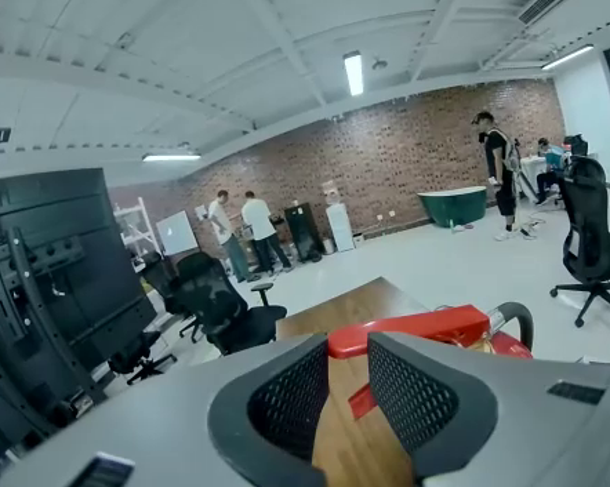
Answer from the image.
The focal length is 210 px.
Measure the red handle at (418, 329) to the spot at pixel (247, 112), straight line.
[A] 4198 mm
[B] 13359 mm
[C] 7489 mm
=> [A]
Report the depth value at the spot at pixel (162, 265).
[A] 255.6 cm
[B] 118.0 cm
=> [A]
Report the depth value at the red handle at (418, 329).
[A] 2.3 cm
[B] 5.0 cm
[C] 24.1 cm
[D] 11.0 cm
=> [D]
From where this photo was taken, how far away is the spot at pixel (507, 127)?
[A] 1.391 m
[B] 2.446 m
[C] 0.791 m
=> [B]
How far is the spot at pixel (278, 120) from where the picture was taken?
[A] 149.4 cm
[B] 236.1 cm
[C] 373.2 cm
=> [C]
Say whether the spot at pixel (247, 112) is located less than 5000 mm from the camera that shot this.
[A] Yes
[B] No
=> [A]
